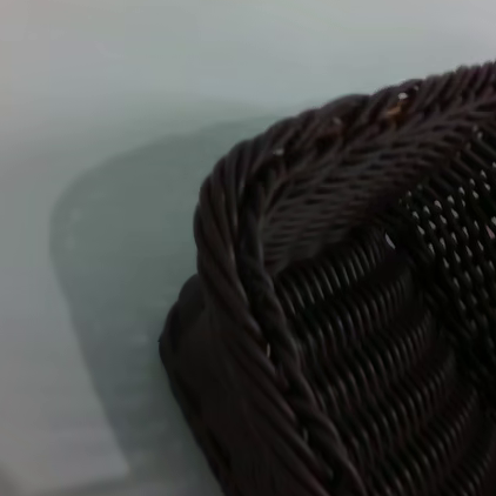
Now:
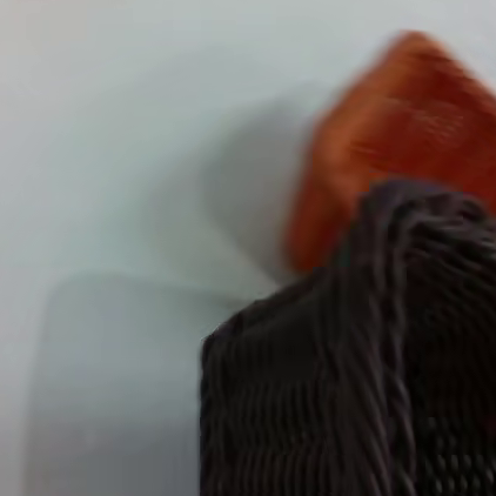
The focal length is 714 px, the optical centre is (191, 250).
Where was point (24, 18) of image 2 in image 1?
out of view
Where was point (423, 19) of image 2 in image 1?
out of view
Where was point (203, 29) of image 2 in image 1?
out of view
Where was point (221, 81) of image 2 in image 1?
[377, 52]
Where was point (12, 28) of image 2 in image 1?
out of view
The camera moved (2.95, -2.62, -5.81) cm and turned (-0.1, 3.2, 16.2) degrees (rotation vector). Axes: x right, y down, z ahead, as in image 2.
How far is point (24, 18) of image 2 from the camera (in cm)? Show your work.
Same point in image 1: out of view, so can't triangulate
Depth by eye ~ 46.0 cm
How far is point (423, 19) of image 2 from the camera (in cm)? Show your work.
Same point in image 1: out of view, so can't triangulate
Depth by eye ~ 64.0 cm
